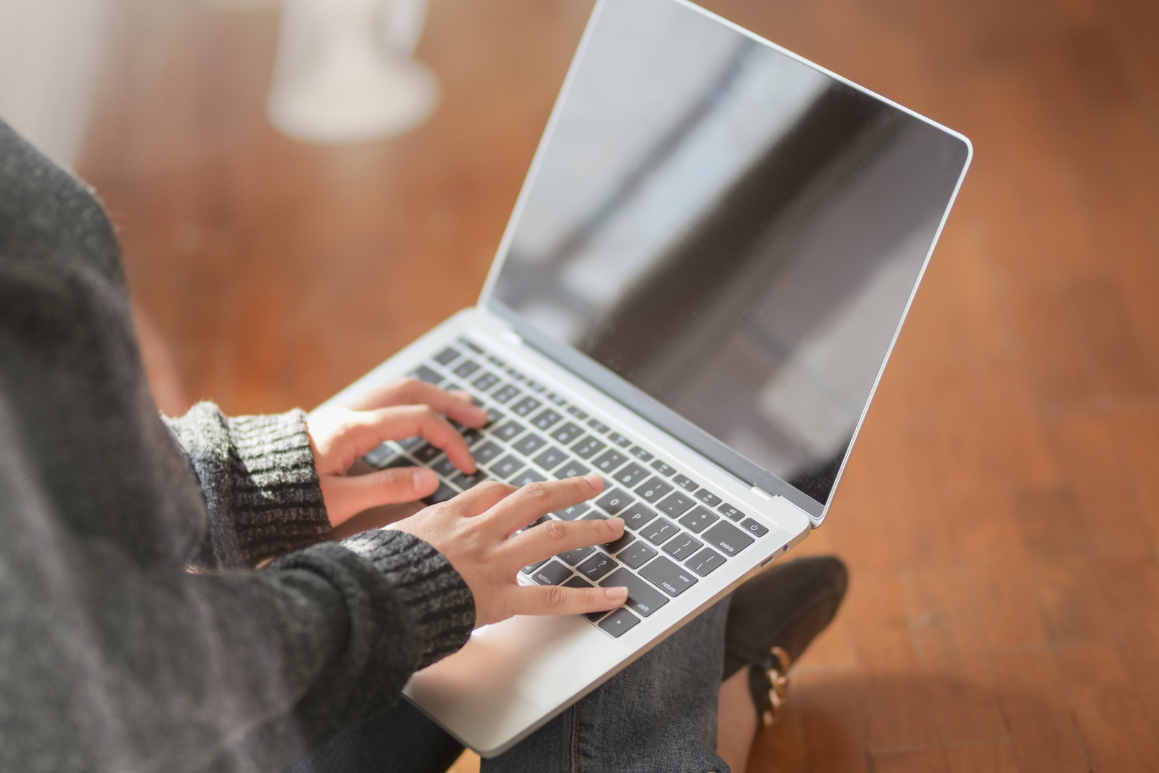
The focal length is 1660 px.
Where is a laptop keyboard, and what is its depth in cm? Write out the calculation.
Pixel: (583, 448)
Opposite edges: (411, 373), (710, 573)
Size in pixels = sqrt((710 - 411)^2 + (573 - 373)^2) = 360 px
Real size ≈ 22.0 cm
Distance = focal length * real size / size in pixels = 1660 * 22.0 / 360 = 101.4 cm
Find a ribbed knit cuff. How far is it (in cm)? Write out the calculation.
Pixel: (253, 484)
Opposite edges: (213, 403), (285, 553)
Size in pixels = sqrt((285 - 213)^2 + (553 - 403)^2) = 166 px
Real size ≈ 9.9 cm
Distance = focal length * real size / size in pixels = 1660 * 9.9 / 166 = 99.0 cm
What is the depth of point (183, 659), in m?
0.765
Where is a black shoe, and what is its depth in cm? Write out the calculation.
Pixel: (780, 624)
Opposite edges: (749, 691), (820, 555)
Size in pixels = sqrt((820 - 749)^2 + (691 - 555)^2) = 153 px
Real size ≈ 10.7 cm
Distance = focal length * real size / size in pixels = 1660 * 10.7 / 153 = 116.1 cm
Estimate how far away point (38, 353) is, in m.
0.730
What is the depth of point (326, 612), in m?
0.817
